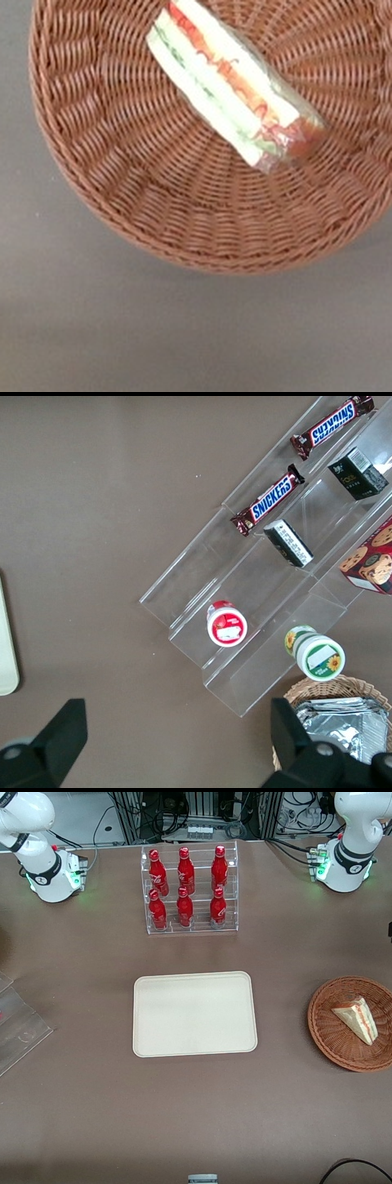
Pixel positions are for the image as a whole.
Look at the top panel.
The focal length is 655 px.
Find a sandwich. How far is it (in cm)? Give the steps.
Pixel: (231, 81)
Edge pixels: (197, 112), (254, 52)
Span in the image = √((254 - 197)² + (112 - 52)²) = 83 px
Actual span ≈ 5.4 cm
Distance from the camera = focal length · actual span / span in the image = 655 · 5.4 / 83 = 42.6 cm
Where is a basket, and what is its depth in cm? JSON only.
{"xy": [113, 159], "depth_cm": 52.2}
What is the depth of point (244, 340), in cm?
60.9
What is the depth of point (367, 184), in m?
0.504
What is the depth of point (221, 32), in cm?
43.3
